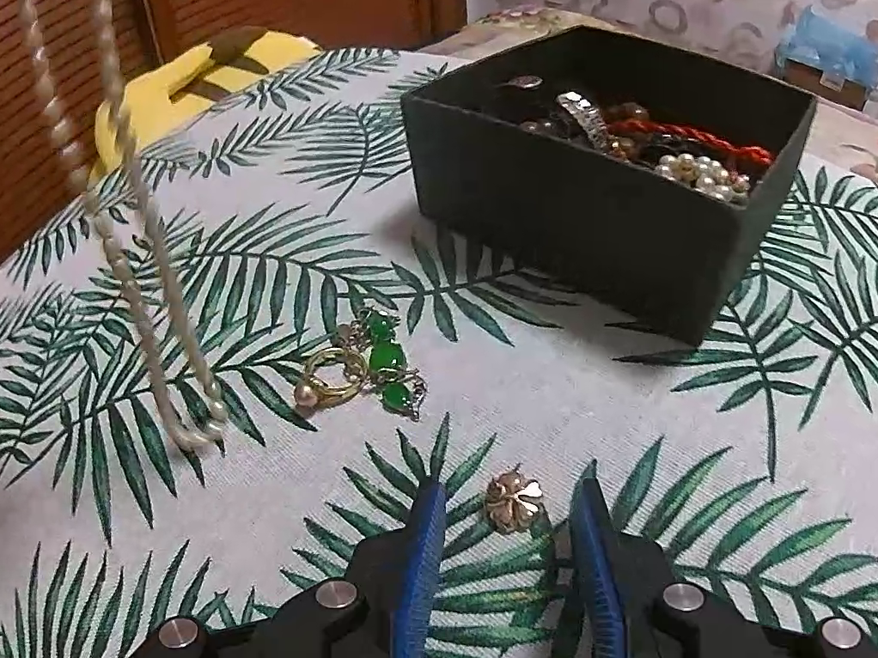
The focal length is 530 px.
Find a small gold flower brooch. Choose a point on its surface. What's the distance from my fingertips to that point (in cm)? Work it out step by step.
Where the fingertips would meet: at (514, 510), depth ≈ 12.9 cm
Small gold flower brooch: at (514, 500), depth ≈ 13.4 cm
Forward = object depth - fingertip depth = 13.4 - 12.9 = 0.5 cm
Right of the fingertips ≈ 0.0 cm
Down from the fingertips ≈ -0.2 cm
Distance = √(forward² + right² + down²) = √(0.5² + 0.0² + (-0.2)²) = 0.5 cm
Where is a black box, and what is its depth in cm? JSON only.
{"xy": [598, 233], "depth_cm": 16.0}
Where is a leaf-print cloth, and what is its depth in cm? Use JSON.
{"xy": [856, 472], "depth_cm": 13.6}
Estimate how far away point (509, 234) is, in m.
0.189
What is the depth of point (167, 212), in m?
0.239
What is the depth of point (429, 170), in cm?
19.1
